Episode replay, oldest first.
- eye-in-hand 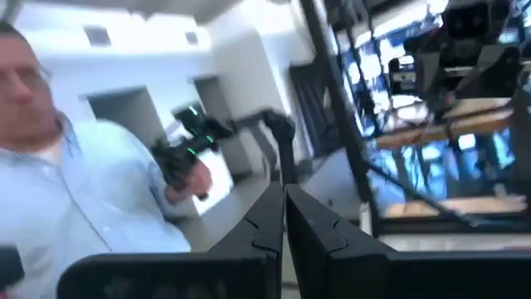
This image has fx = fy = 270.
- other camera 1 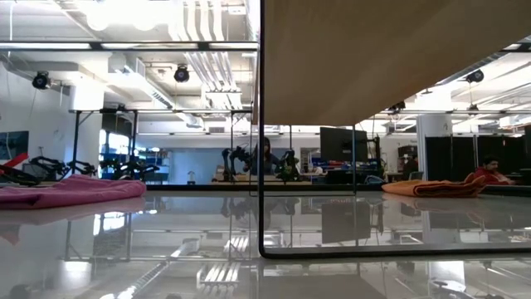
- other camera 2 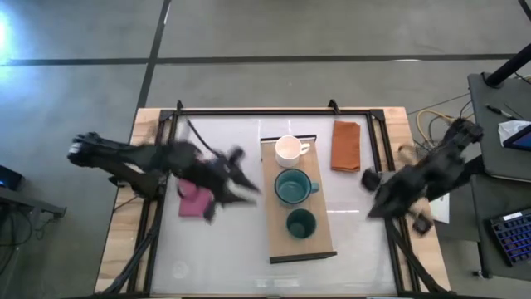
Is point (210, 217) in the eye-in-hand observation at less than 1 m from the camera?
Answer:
no
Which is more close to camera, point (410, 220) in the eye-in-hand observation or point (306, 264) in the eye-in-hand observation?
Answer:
Of point (410, 220) in the eye-in-hand observation and point (306, 264) in the eye-in-hand observation, nearest the camera position is point (306, 264) in the eye-in-hand observation.
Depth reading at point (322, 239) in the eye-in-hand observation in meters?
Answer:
Measured from the camera, point (322, 239) in the eye-in-hand observation is 0.06 m away.
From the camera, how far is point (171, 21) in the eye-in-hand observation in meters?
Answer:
Point (171, 21) in the eye-in-hand observation sits 3.09 m from the camera.
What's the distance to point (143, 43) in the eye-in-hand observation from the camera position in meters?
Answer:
Point (143, 43) in the eye-in-hand observation appears at a camera distance of 2.80 m.
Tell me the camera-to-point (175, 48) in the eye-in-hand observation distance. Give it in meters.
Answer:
The camera sees point (175, 48) in the eye-in-hand observation at a depth of 3.06 m.
